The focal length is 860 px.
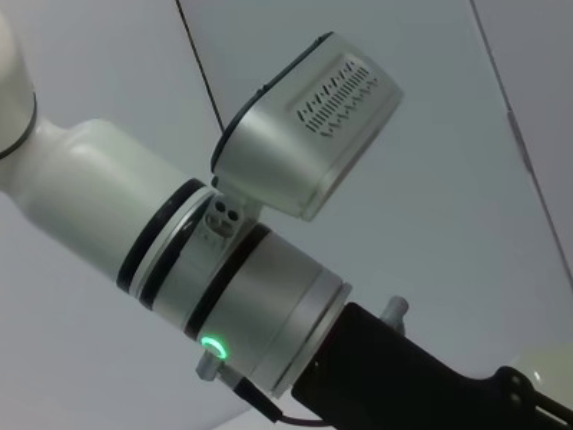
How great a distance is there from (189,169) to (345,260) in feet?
0.680

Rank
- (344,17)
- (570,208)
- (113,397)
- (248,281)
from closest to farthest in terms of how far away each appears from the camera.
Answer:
(248,281), (570,208), (344,17), (113,397)

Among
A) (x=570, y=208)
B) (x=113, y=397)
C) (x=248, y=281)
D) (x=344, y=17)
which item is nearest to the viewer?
(x=248, y=281)

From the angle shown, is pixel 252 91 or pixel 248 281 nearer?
pixel 248 281

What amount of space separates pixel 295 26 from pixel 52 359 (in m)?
0.400

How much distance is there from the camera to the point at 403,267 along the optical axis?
799 mm

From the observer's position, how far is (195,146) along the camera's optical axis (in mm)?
954

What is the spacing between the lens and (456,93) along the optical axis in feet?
2.233

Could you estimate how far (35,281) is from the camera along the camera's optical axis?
0.858 m

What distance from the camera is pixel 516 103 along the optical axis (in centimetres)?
63.8

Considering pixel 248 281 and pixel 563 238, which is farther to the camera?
pixel 563 238

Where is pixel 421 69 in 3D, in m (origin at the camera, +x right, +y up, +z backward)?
(0.110, 0.118, -0.701)

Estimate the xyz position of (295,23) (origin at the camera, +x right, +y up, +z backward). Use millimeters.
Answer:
(9, 180, -810)

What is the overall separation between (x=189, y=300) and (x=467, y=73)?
15.18 inches

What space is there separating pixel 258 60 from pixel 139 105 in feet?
0.474

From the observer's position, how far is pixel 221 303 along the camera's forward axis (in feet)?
1.158

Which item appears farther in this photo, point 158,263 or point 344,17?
point 344,17

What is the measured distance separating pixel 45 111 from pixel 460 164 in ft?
1.408

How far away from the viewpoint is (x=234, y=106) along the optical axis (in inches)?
37.00

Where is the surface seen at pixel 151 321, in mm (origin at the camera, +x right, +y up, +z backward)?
(-141, -111, -909)

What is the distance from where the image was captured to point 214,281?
1.158 feet

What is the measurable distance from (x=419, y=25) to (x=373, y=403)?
411mm

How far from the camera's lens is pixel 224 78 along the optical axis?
938 mm
